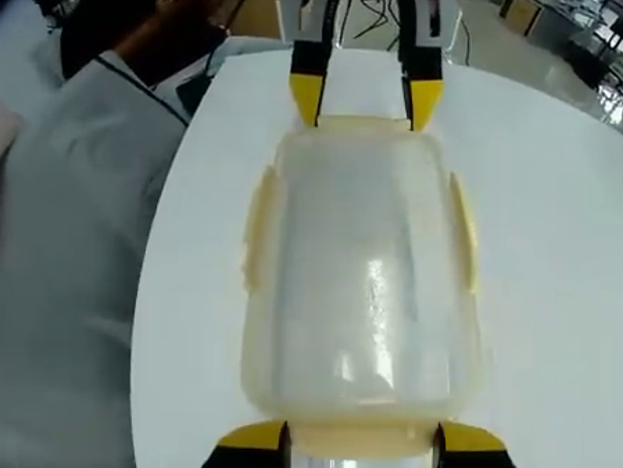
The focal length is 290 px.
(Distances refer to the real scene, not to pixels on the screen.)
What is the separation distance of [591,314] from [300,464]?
0.336 m

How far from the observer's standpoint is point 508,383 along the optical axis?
180 mm

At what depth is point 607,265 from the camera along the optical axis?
0.753ft

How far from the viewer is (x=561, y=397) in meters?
0.164

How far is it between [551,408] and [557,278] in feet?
0.456

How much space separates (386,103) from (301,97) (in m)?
0.221

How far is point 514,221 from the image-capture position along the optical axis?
26.0cm

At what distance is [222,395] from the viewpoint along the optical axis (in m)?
0.192

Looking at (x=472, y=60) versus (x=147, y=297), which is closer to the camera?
(x=147, y=297)

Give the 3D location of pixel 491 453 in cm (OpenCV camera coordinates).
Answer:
(5.5, 6.7, 5.8)

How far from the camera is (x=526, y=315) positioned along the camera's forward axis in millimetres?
208

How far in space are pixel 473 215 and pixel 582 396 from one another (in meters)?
0.228

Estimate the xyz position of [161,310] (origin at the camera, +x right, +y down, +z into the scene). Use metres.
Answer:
(-0.135, 0.061, 0.228)

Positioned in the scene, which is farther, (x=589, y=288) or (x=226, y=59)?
(x=226, y=59)

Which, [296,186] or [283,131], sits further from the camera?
[283,131]

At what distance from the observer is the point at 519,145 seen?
32.6 centimetres

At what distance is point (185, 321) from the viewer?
0.222 m

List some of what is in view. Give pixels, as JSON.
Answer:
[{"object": "white sleeve", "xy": [65, 246]}, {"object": "container", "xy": [360, 267]}]
